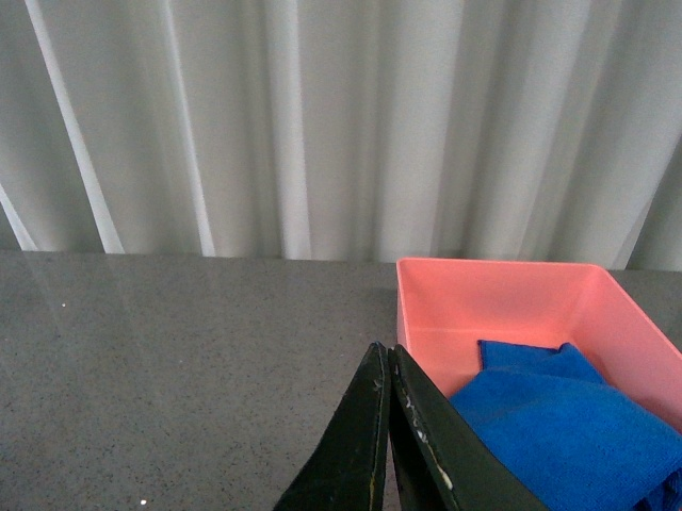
Quick check: how far is the pink bin at (502, 294) from the blue towel at (566, 425)?
A. 206 millimeters
B. 96 millimeters
C. 45 millimeters
A
What's the range from the camera to point (351, 247)?
A. 716 millimeters
B. 450 millimeters
A
Quick one: depth of the pink bin at (502, 294)?
A. 763 millimeters
B. 1124 millimeters
C. 518 millimeters
D. 1657 millimeters
C
Point (176, 211) closer than 500 millimeters to the lens?
A. No
B. Yes
A
What is the depth value of the blue towel at (566, 425)?
A. 490 millimeters
B. 333 millimeters
B
